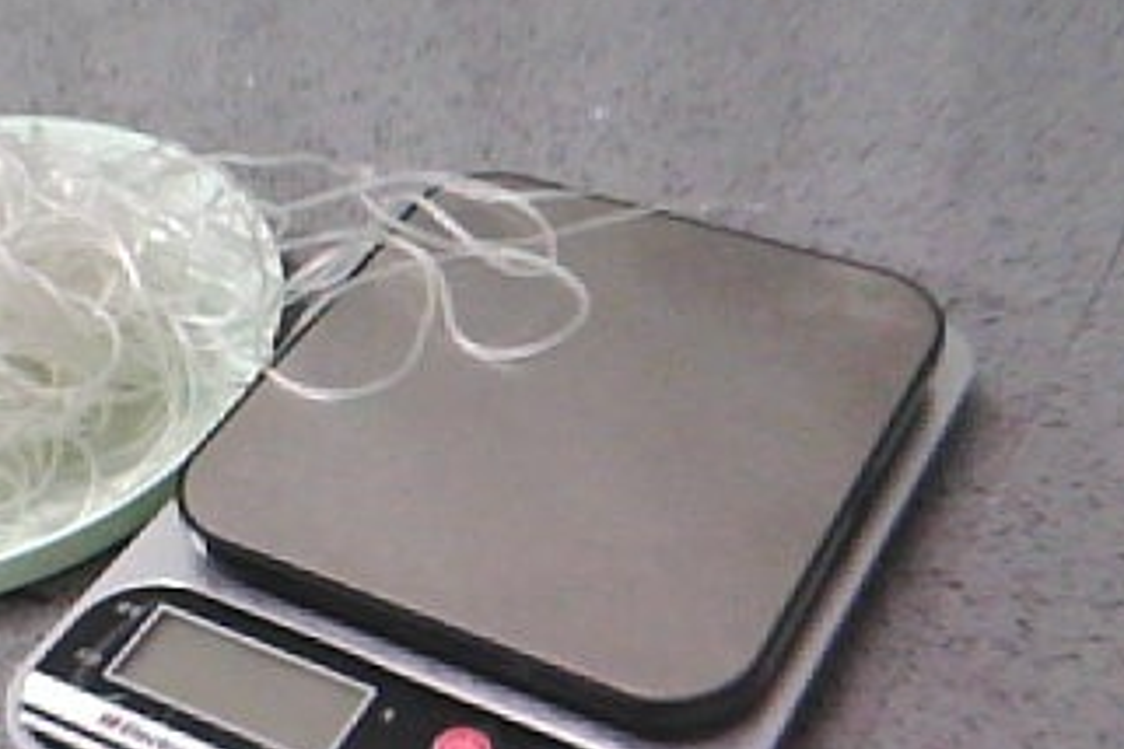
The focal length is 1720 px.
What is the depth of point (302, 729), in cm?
34.9
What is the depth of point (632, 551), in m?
0.355
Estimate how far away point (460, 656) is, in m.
0.351
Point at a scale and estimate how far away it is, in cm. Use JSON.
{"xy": [456, 656], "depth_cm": 35.2}
